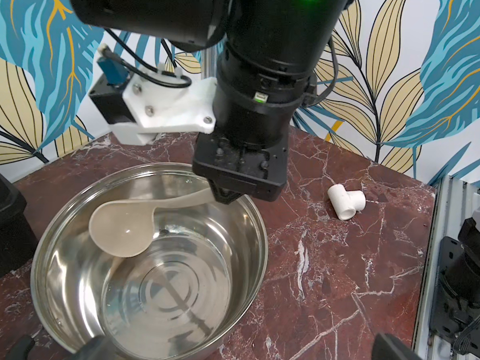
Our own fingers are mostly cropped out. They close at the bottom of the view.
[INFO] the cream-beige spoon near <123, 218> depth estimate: 0.393 metres
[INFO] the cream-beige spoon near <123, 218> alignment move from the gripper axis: 0.173 metres to the left, then 0.122 metres down
